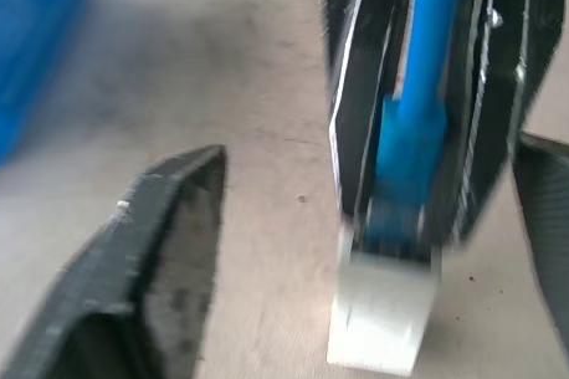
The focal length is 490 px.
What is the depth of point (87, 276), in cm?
6.1
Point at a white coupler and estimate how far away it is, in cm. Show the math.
Position in the image: (383, 313)
Edge pixels: (333, 297), (429, 313)
Size in the image = √((429 - 333)² + (313 - 297)²) = 97 px
Real size ≈ 1.8 cm
Distance from the camera = focal length · real size / size in the image = 490 · 1.8 / 97 = 9.1 cm
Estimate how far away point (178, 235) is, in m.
0.070
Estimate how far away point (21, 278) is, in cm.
12.5
